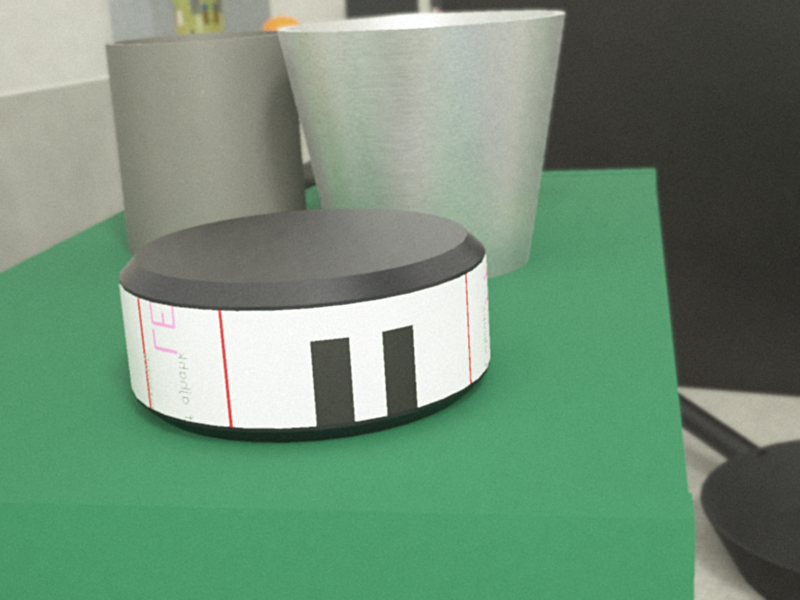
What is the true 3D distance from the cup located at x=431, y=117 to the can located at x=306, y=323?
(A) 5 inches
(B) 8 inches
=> (A) 5 inches
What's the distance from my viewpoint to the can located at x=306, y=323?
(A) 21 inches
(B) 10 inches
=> (B) 10 inches
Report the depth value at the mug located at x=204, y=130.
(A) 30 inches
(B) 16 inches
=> (B) 16 inches
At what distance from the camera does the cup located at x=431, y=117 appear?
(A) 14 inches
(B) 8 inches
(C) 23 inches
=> (A) 14 inches
